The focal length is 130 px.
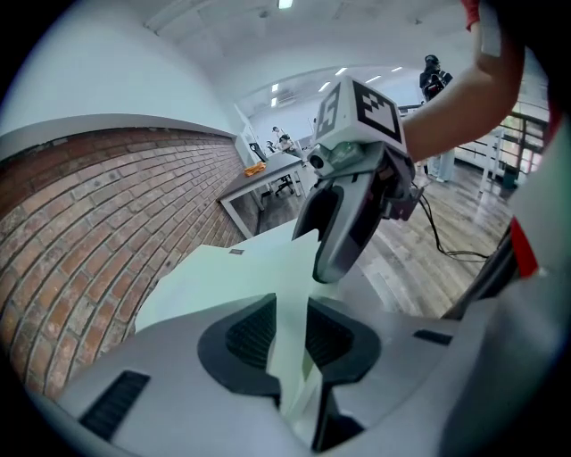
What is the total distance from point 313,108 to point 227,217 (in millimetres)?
5733

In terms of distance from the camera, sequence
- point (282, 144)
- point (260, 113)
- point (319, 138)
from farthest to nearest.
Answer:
point (260, 113)
point (282, 144)
point (319, 138)

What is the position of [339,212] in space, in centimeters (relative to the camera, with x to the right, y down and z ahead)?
(4.6, -1.3, 10.9)

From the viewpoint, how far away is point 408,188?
9.2 cm

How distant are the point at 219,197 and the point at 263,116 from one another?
17.147 feet

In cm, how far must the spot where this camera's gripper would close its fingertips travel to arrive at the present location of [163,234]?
73.4

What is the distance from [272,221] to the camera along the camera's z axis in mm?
2120

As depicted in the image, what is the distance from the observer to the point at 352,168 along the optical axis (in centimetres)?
11.1

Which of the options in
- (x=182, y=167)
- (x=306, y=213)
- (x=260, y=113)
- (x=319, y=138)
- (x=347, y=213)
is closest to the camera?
(x=347, y=213)

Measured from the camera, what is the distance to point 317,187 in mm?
170

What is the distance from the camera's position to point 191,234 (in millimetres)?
716

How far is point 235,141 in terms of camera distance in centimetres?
233.7

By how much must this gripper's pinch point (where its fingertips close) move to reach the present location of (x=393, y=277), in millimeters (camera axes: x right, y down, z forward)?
(737, 278, 631)

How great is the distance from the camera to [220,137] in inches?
69.21

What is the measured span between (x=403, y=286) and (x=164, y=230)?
1422mm

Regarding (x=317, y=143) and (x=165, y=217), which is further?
(x=165, y=217)

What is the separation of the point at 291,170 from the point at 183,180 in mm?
807

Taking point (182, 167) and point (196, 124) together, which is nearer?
point (182, 167)

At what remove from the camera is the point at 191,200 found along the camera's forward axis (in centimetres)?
80.9

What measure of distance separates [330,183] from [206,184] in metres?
1.214

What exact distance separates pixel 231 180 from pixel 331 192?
1.787m

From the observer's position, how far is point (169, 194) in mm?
635

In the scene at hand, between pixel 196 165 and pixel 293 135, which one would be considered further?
pixel 293 135

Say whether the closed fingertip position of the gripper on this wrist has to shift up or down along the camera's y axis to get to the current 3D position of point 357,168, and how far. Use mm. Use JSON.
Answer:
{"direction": "up", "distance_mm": 107}

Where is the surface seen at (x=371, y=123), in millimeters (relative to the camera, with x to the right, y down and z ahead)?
(68, -82, 78)

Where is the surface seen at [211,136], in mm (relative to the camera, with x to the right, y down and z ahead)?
(-964, -1212, 1425)

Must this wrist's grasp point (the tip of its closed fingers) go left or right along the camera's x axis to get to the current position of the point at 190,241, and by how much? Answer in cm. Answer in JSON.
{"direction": "left", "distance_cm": 55.7}
